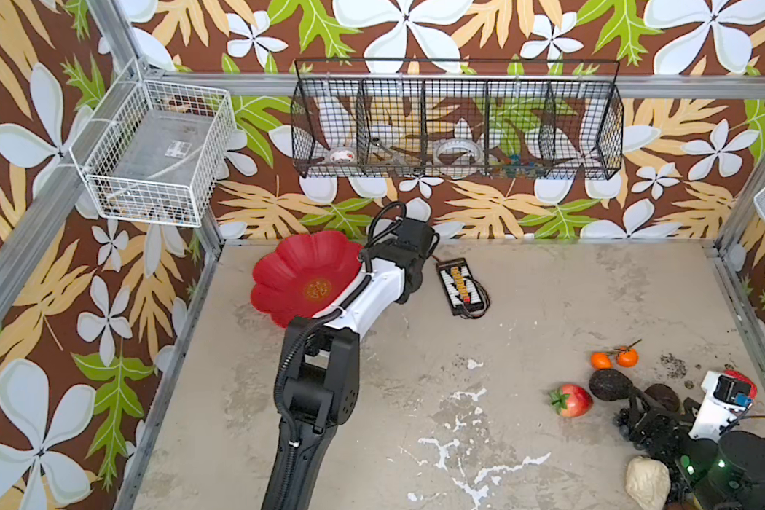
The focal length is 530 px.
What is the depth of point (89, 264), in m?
0.834
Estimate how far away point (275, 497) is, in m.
0.660
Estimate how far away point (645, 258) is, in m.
1.215
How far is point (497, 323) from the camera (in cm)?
108.7
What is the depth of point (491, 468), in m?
0.900
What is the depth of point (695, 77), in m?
0.947
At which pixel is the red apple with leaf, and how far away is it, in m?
(570, 401), 0.930 m
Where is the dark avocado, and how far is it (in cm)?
(609, 385), 94.3 cm
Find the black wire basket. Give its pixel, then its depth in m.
(505, 120), 0.993 m
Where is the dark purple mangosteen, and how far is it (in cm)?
(662, 393), 93.2 cm
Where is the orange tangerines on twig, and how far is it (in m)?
(626, 356), 1.012 m
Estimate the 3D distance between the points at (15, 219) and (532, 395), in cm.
82.0
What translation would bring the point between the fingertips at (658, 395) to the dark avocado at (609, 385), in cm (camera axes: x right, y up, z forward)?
-2.7, -0.8, 14.6
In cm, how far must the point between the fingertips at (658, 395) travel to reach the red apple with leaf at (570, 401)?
16.9
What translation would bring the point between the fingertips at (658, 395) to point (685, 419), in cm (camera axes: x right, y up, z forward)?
-0.2, -1.3, -9.3
